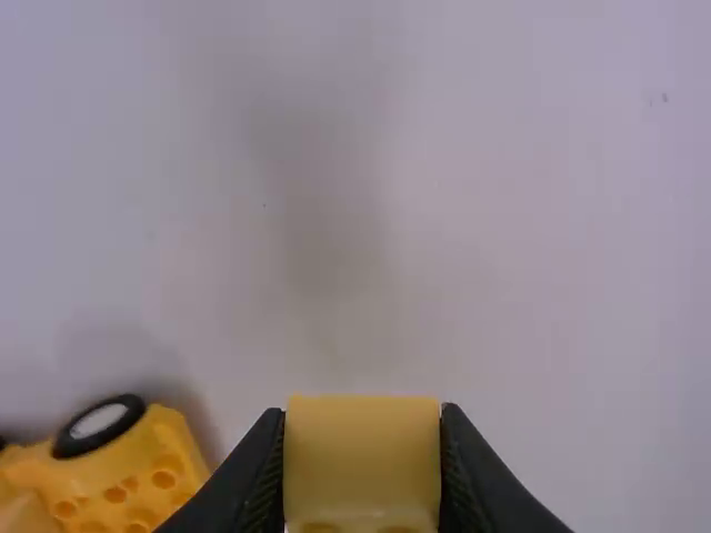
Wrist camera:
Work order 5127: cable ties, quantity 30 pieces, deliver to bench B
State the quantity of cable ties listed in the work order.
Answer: 30 pieces
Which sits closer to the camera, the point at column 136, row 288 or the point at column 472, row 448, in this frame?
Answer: the point at column 472, row 448
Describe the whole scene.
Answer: The view looks onto a mostly empty, pale whitish-grey surface with soft shadows and a few tiny dark specks. At the bottom, two black gripper fingers are on either side of a yellow block. In the lower left corner is a yellow piece with round hollows and a black ring around a pale centre, partly cut off by the edge.
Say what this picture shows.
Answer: A yellow block sits between two black gripper fingers above a plain pale surface, with another yellow toy-like piece at the lower left.
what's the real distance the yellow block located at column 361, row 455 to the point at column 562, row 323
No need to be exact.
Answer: approx. 114 millimeters
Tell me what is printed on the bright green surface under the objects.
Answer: The surface is not green; it is a pale whitish grey with no visible printing.
